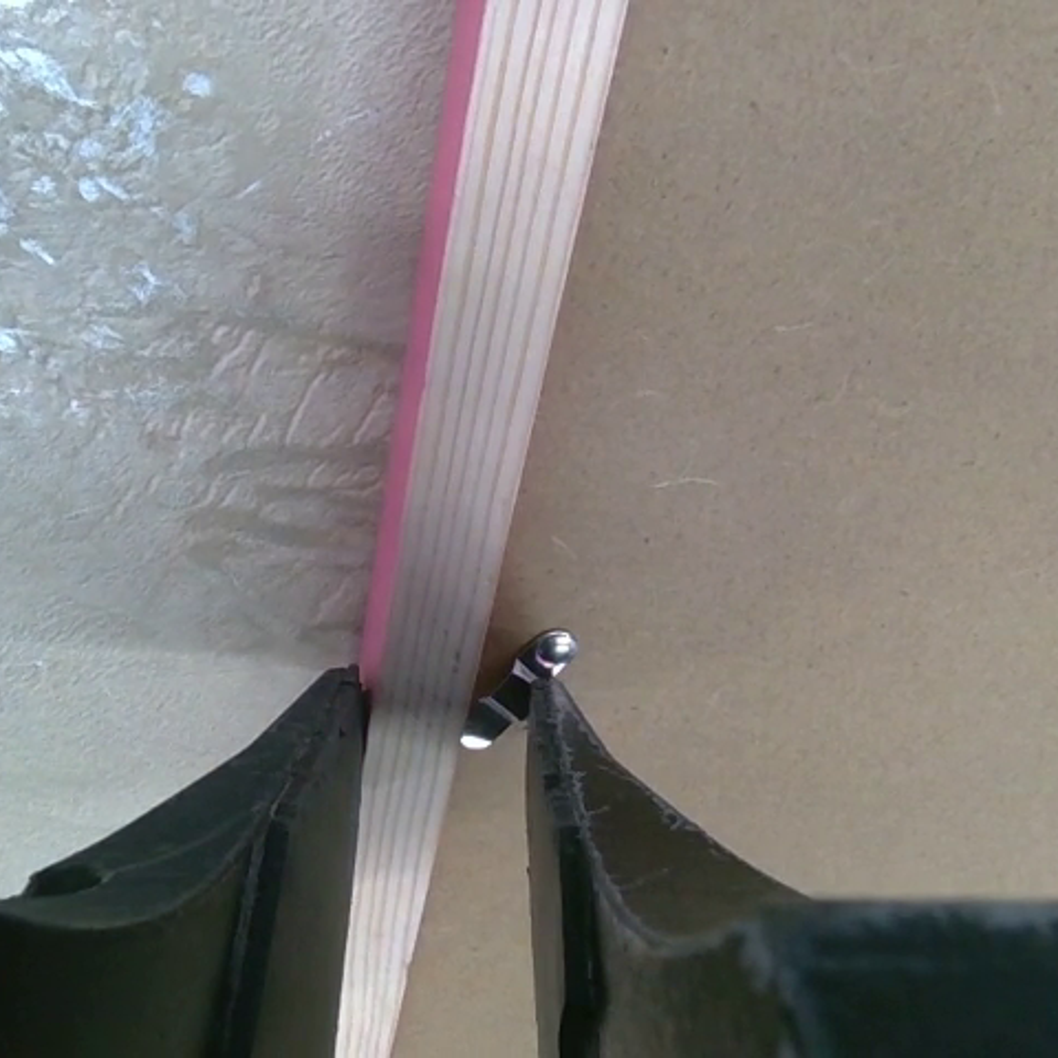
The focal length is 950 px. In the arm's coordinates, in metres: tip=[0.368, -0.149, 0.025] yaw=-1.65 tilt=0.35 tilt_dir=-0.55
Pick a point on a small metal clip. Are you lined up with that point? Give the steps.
Small metal clip: at (499, 710)
Spot straight below the gripper: (446, 692)
Error right in the image ~ 0.008 m
Error up in the image ~ -0.004 m
Image right, in the arm's axes = (cos(yaw), sin(yaw)) = (cos(-1.65), sin(-1.65)) = (-0.079, -0.997)
Image up, in the arm's axes = (-sin(yaw), cos(yaw)) = (0.997, -0.079)
Move = error right * image right + error up * image up = 0.008 * (-0.079, -0.997) + (-0.004) * (0.997, -0.079) = (-0.005, -0.008) m
Goal = tip + move = (0.368, -0.149) + (-0.005, -0.008) = (0.363, -0.157) m
Length of the move = sqrt((-0.005)**2 + (-0.008)**2) = 0.009 m
Lined up (within 0.02 m)? 0.009 < 0.02, so yes
